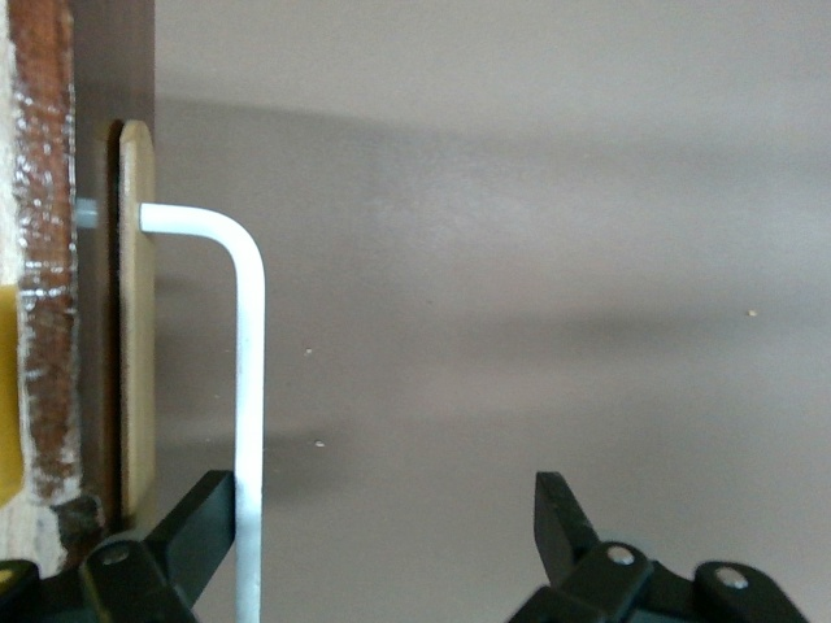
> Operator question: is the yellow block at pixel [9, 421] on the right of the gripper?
no
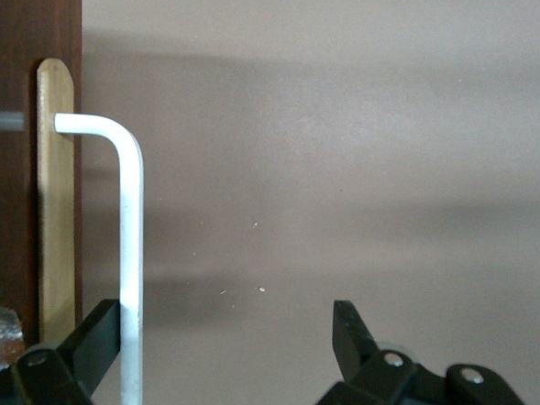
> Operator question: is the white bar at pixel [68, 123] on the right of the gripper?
no
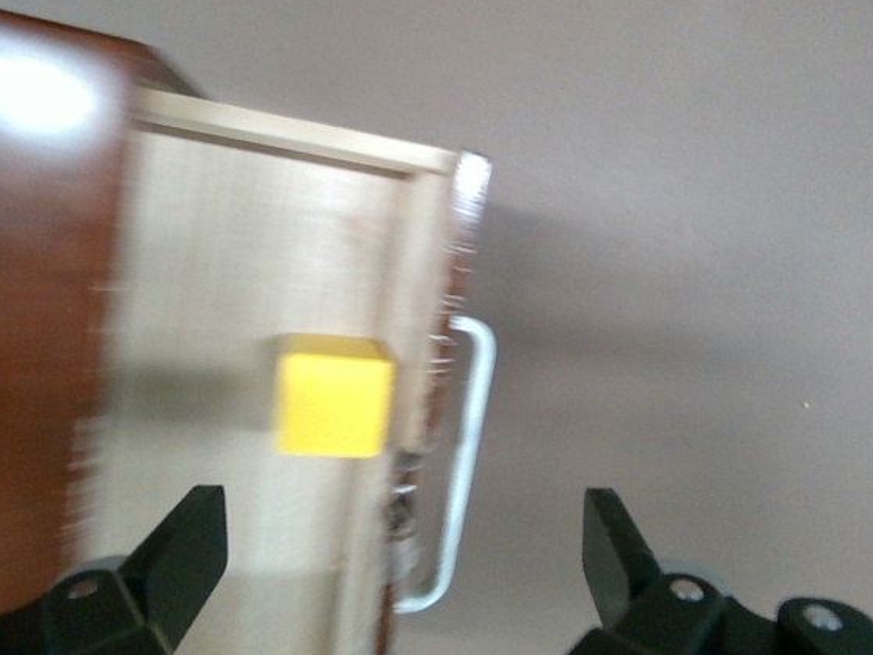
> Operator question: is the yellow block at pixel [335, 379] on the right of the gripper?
no
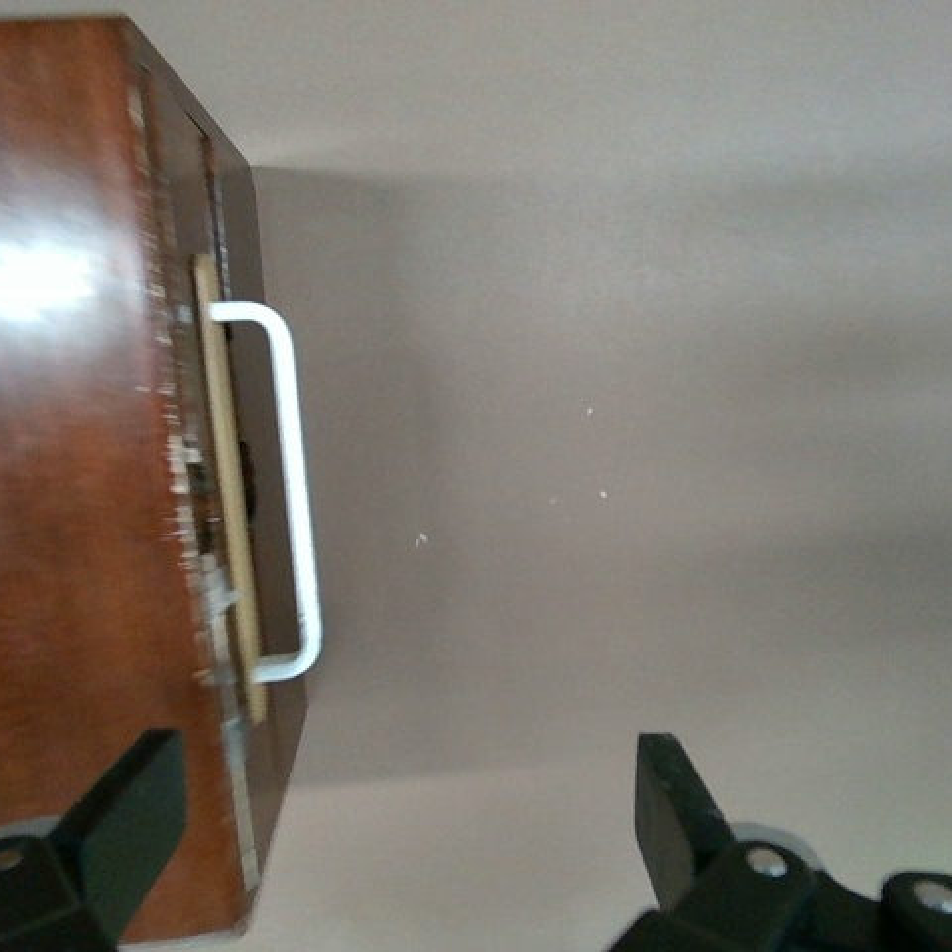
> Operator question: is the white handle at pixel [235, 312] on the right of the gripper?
no
